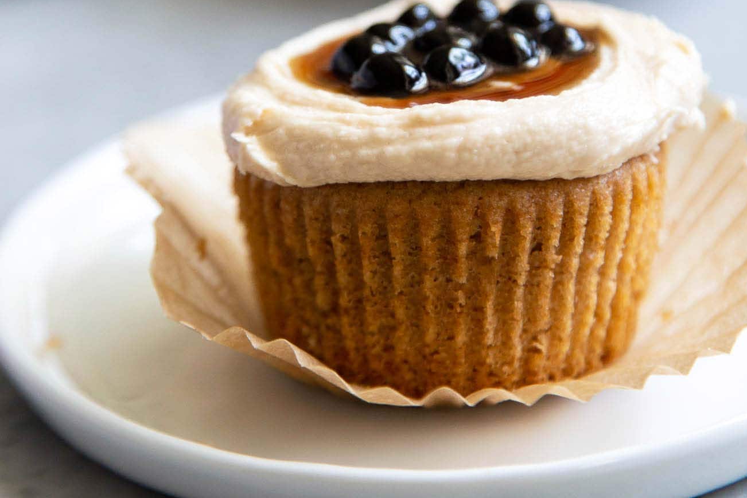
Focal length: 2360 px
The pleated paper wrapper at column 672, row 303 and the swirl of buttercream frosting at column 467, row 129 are 5.8 centimetres apart.
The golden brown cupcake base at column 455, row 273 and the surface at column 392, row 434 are 2.6 centimetres apart.
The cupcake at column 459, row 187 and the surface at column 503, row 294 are 2.0 centimetres apart.
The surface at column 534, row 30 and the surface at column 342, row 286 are 5.2 centimetres apart.
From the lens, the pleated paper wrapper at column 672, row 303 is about 38.3 centimetres away.
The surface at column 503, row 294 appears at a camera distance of 36.0 centimetres.
